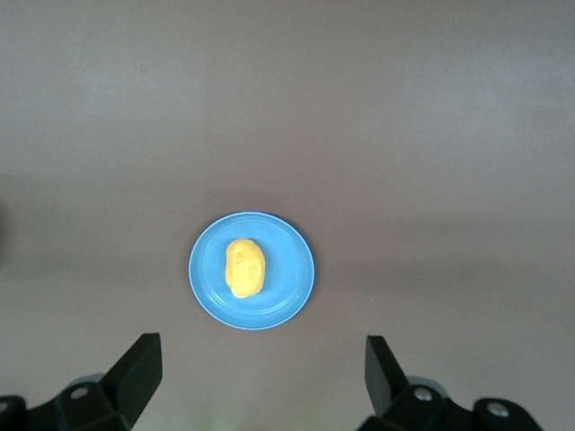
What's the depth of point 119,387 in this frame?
11.3 centimetres

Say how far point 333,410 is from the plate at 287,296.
24.1 centimetres

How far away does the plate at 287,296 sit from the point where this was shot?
56.6 centimetres

